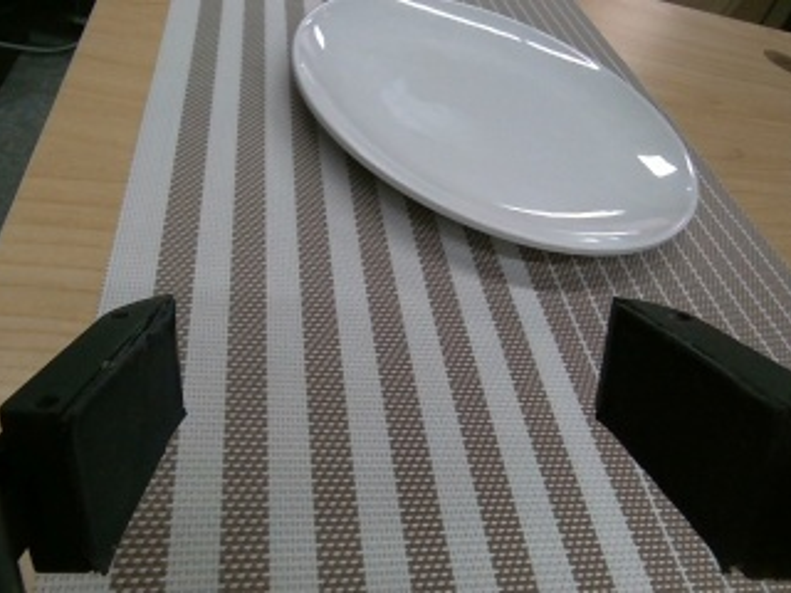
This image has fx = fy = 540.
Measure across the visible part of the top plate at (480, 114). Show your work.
True size ≈ 19.3 cm
Opposite edges: (299, 26), (688, 221)
Size in the image = √((688 − 299)² + (221 − 26)²) = 435 px
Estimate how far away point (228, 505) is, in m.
0.128
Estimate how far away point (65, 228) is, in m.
0.167
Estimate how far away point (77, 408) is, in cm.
6.2
